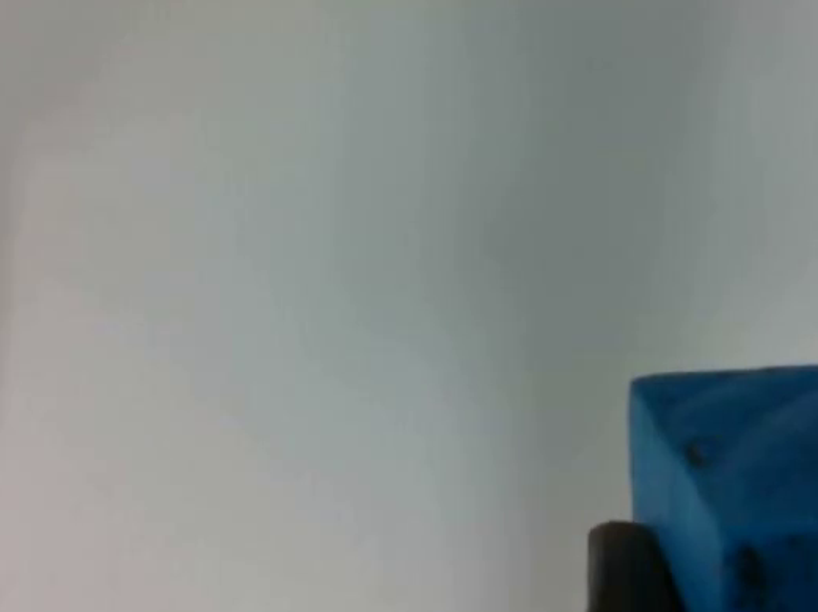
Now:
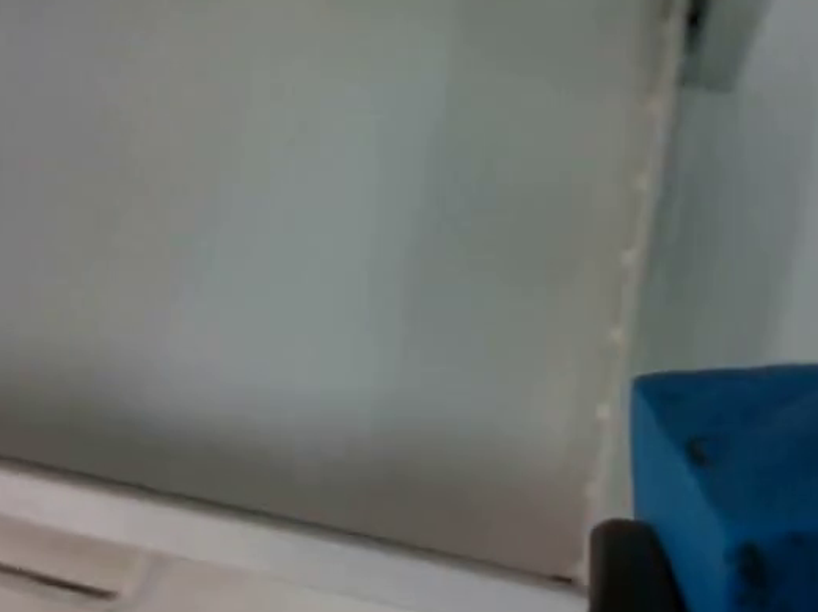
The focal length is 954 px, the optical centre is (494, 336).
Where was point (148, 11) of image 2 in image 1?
out of view
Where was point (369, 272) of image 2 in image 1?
out of view
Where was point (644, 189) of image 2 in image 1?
out of view
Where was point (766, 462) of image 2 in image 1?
on the gripper
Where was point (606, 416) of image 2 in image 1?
out of view
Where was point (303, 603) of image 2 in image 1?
out of view
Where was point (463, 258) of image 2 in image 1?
out of view
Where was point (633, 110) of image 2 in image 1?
out of view
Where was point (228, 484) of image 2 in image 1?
out of view
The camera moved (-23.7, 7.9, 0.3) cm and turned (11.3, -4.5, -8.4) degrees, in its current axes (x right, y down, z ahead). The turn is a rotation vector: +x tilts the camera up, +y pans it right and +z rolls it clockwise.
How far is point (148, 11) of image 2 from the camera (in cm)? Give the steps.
Same point in image 1: out of view, so can't triangulate
Depth by eye ≈ 33.7 cm
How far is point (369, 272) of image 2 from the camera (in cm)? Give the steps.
Same point in image 1: out of view, so can't triangulate
Depth by eye ≈ 31.9 cm
